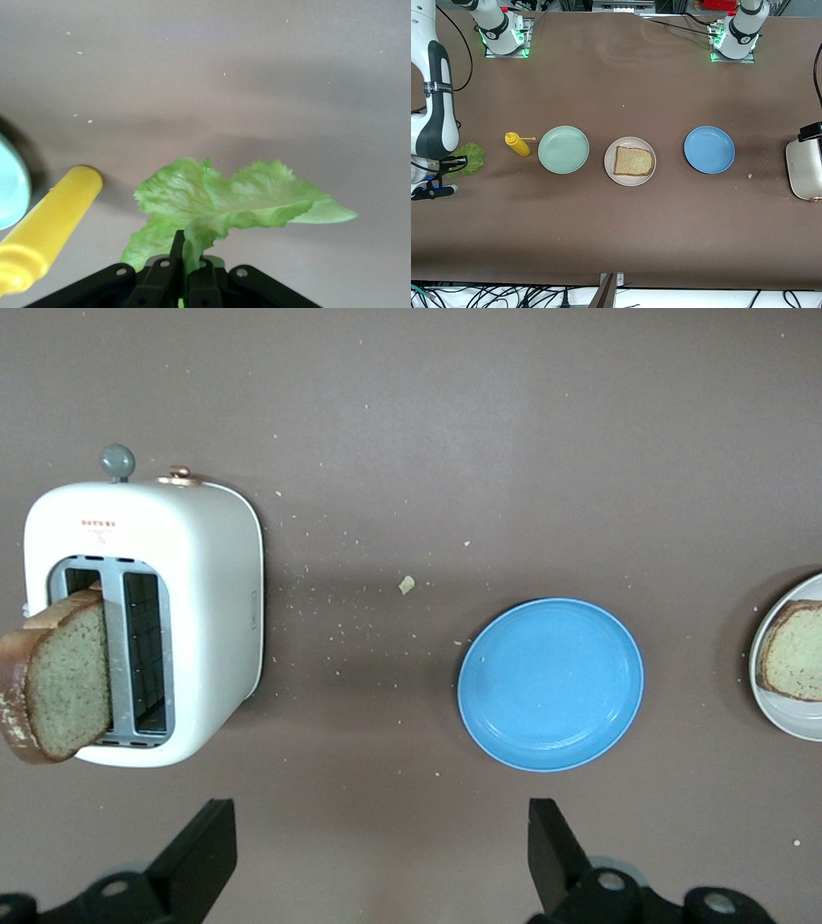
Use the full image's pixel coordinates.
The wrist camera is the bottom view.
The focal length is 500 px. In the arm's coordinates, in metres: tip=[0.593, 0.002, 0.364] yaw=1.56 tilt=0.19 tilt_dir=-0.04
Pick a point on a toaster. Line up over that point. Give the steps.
Toaster: pixel (194, 629)
Where the gripper would land: (406, 584)
Offset right in the image ~ -0.153 m
Offset up in the image ~ 0.002 m
Image right, in the arm's axes = (cos(yaw), sin(yaw)) = (cos(1.56), sin(1.56)) = (0.011, 1.000)
Image up, in the arm's axes = (-sin(yaw), cos(yaw)) = (-1.000, 0.011)
Move = offset right * image right + offset up * image up = -0.153 * (0.011, 1.000) + 0.002 * (-1.000, 0.011) = (-0.004, -0.153) m
Goal = tip + move = (0.593, 0.002) + (-0.004, -0.153) = (0.589, -0.151) m
Length of the move = sqrt((-0.004)**2 + (-0.153)**2) = 0.153 m
Already lined up (within 0.02 m)? 0.153 >= 0.02, so no
